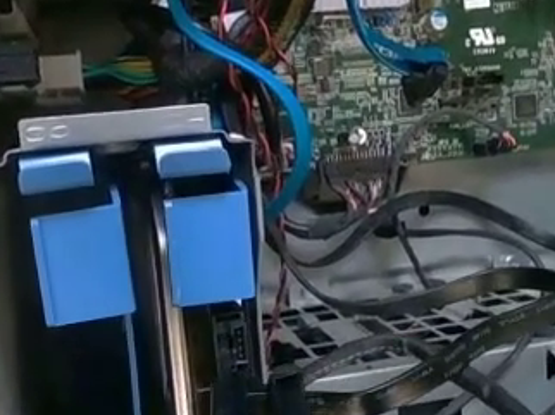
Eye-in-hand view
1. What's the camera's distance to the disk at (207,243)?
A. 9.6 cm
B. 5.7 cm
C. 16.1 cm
C.
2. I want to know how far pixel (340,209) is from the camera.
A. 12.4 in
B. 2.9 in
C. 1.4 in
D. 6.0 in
A.
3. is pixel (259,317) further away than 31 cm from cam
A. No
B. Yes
A.
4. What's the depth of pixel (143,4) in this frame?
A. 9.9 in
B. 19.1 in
A.
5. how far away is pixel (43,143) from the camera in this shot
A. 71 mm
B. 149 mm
B.
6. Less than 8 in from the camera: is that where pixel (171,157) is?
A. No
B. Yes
B.
